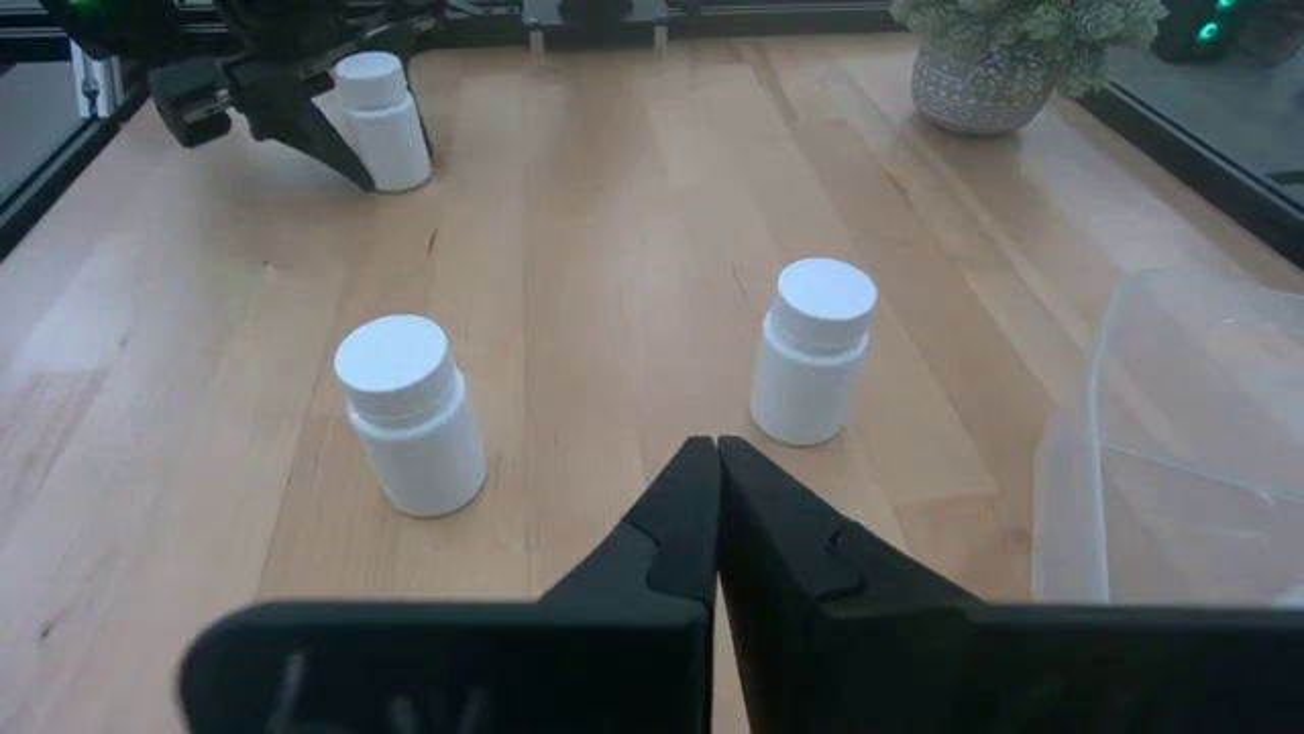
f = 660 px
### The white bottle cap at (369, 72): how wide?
Around 0.036 metres.

